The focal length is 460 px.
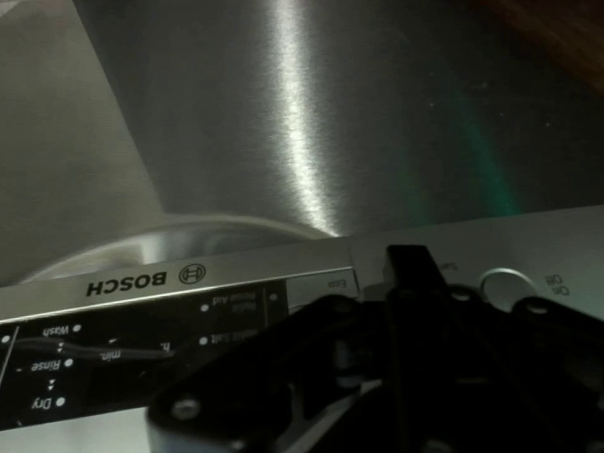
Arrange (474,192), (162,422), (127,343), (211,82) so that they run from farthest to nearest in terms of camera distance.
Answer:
(211,82)
(474,192)
(127,343)
(162,422)

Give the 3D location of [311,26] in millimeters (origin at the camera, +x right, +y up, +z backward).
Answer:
(10, 217, -502)

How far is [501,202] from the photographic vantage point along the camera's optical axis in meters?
0.242

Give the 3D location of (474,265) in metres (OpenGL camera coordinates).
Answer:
(0.071, -0.016, -0.186)

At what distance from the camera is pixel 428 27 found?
0.461 m

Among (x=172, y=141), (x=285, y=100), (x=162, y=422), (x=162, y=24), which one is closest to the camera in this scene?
(x=162, y=422)

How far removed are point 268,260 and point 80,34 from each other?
1.706 ft

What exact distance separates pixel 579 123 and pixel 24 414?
1.092 feet

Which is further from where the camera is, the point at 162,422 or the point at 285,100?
the point at 285,100

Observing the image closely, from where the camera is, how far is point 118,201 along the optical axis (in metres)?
0.283

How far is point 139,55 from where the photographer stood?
0.491 metres

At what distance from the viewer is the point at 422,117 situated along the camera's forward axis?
1.046 ft

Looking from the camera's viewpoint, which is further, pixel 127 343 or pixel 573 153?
pixel 573 153

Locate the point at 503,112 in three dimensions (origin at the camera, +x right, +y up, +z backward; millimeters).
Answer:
(138, 78, -311)

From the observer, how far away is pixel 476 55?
0.391 m

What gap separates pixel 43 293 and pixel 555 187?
0.851ft

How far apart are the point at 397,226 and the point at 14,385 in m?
0.178

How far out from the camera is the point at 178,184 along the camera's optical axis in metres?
0.290

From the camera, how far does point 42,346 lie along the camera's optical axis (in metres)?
0.186

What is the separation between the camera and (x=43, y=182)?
12.20 inches

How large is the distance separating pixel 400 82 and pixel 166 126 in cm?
18.6

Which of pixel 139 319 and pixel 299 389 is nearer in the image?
pixel 299 389

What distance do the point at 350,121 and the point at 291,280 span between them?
0.556ft
